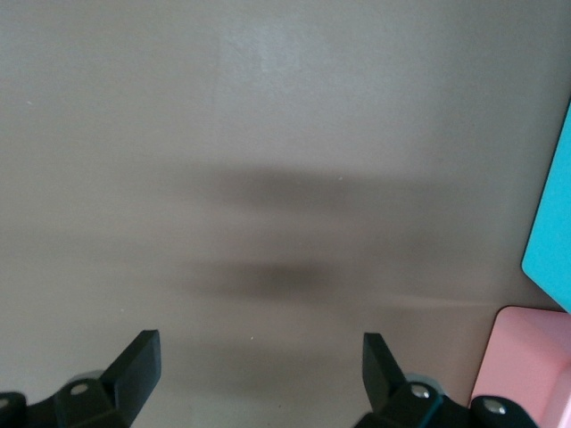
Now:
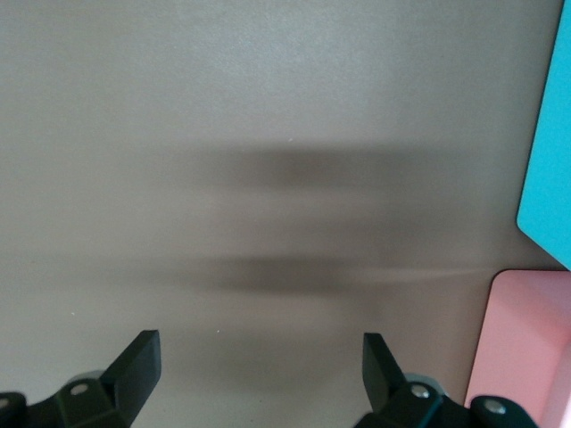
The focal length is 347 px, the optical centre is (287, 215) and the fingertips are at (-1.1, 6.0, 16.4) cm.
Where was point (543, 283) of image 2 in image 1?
[544, 321]
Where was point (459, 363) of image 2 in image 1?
[460, 384]
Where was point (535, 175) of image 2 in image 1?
[544, 221]
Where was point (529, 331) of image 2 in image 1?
[530, 359]
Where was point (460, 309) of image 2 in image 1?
[466, 337]
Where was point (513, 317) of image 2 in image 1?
[515, 347]
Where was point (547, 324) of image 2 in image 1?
[547, 353]
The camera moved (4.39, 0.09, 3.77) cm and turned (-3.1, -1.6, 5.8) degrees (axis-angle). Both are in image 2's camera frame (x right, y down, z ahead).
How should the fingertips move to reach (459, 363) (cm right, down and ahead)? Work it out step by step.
Match in image 1: (460, 384)
Lens distortion: small, but the point shifts too little to triangulate reliably
Estimated depth ~ 29.8 cm
Right of the camera ~ 14.9 cm
Down from the camera ~ 12.9 cm
Offset = (right, down, depth) - fingertips = (14.9, 12.9, 29.8) - (-1.1, 6.0, 16.4) = (16.0, 6.9, 13.4) cm
Is that point where the fingertips would close? no
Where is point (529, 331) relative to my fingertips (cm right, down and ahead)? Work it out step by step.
Match in image 1: (530, 359)
Lens distortion: small
With the camera's turn undone = (530, 359) rotated by (3.1, 1.6, -5.8) degrees = (552, 315)
Disparity in x = 552 - 529 = 23 px
Pixels from centre = 552 - 287 = 265 px
Depth = (focal length * move right - pixels from centre * move ahead) / disparity = (347 * 4.39 - 265 * 3.77) / 23 = (1523.33 - 999.05) / 23 = 524.28 / 23 = 22.8 cm
Right of the camera ~ 16.2 cm
Down from the camera ~ 7.7 cm
Offset = (right, down, depth) - fingertips = (16.2, 7.7, 22.8) - (-1.1, 6.0, 16.4) = (17.3, 1.7, 6.4) cm
Is that point where the fingertips would close? no
